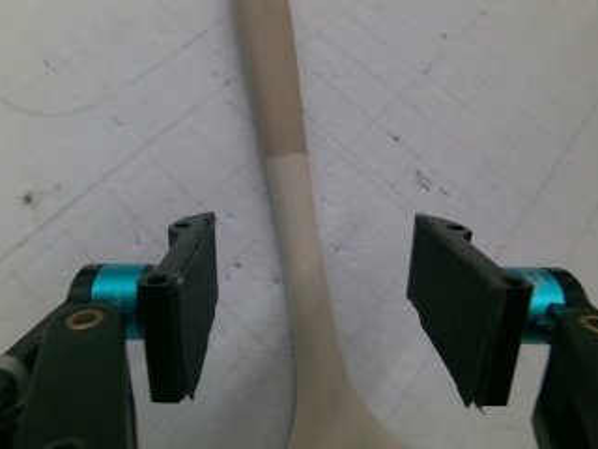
Which is the far one, pixel [109, 64] or pixel [10, 156]?
Answer: pixel [109, 64]
Which is the far one, pixel [516, 133] or pixel [277, 391]?
Answer: pixel [516, 133]
Which is the far one, pixel [284, 217] or pixel [262, 21]?
Answer: pixel [262, 21]
What depth does the camera see pixel [404, 169] at in cm?
Answer: 17.0 cm
